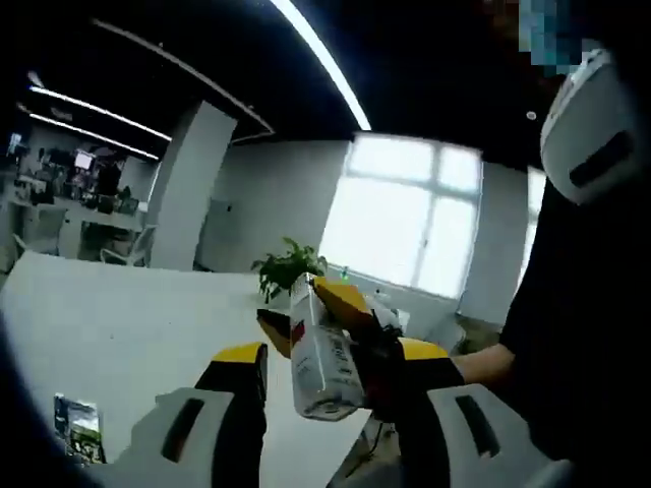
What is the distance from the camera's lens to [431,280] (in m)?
2.215

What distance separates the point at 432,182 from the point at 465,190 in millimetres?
421

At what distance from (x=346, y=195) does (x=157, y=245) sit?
2645 mm

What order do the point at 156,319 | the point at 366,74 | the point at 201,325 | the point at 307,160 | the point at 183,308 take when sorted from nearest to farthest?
the point at 156,319 < the point at 201,325 < the point at 183,308 < the point at 366,74 < the point at 307,160

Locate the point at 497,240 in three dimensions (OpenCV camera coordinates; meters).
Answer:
(1.887, -0.044, 1.895)

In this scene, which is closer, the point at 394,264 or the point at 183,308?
the point at 183,308

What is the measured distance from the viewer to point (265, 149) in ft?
10.841

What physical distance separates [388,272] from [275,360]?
200.7cm

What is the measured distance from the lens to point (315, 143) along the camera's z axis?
9.704ft

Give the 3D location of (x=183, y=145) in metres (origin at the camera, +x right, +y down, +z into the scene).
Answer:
(-1.972, -1.323, 2.180)

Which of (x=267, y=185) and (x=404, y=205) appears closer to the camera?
(x=404, y=205)

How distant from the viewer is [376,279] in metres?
2.420

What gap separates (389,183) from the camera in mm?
2518

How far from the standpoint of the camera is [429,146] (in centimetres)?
236.1

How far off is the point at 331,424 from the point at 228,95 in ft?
10.749

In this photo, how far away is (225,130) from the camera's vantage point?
266.9 cm

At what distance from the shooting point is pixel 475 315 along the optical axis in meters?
1.892

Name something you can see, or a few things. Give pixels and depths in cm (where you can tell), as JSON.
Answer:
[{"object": "white skincare bottle", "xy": [322, 368]}, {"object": "green plant", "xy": [290, 265], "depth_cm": 100.1}, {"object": "small printed packet", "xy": [80, 430]}, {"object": "white table", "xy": [113, 325]}]
